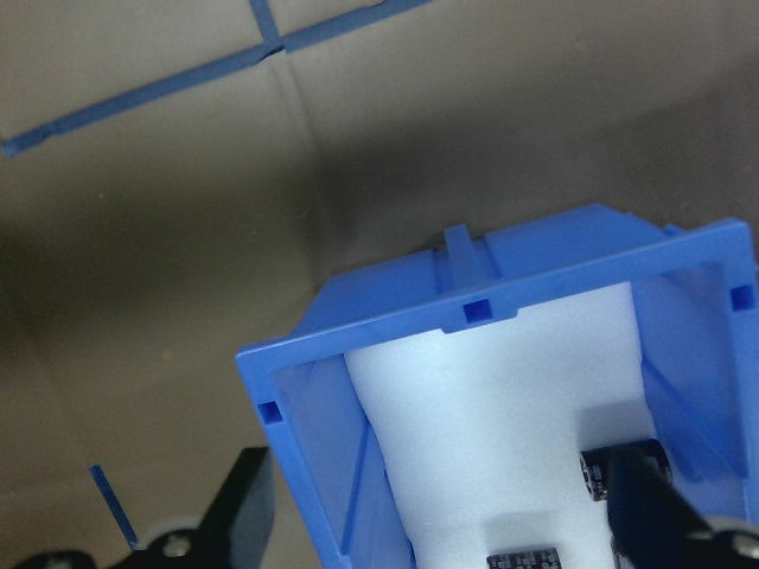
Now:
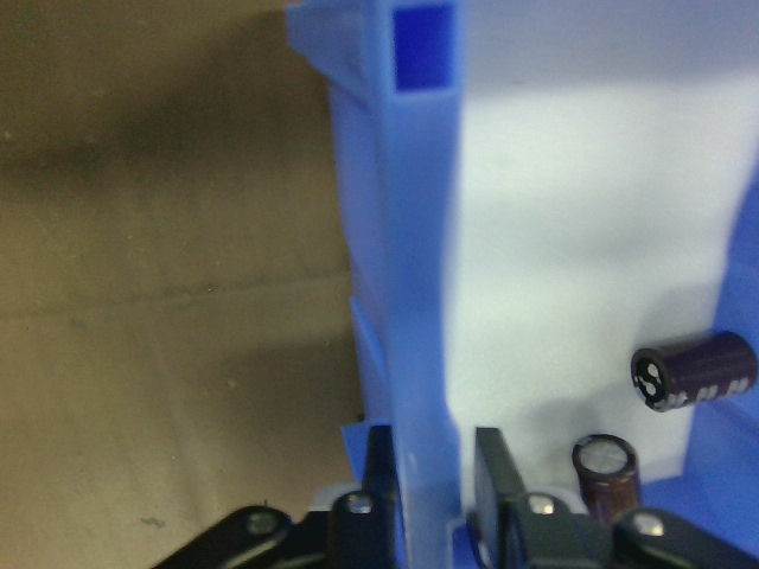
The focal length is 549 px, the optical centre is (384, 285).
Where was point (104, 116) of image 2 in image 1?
out of view
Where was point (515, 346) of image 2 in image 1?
out of view
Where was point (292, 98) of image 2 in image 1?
out of view
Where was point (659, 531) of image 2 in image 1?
on the gripper
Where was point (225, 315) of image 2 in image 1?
out of view
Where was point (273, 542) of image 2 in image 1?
on the gripper
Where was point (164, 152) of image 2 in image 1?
out of view
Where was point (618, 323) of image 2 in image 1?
out of view
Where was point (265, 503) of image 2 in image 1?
on the gripper
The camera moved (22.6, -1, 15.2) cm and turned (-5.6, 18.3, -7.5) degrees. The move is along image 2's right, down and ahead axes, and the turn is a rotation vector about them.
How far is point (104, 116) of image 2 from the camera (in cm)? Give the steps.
In image 1: out of view, so can't triangulate
Depth ≈ 21.3 cm
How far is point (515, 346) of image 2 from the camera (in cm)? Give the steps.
In image 1: out of view, so can't triangulate
Depth ≈ 28.4 cm
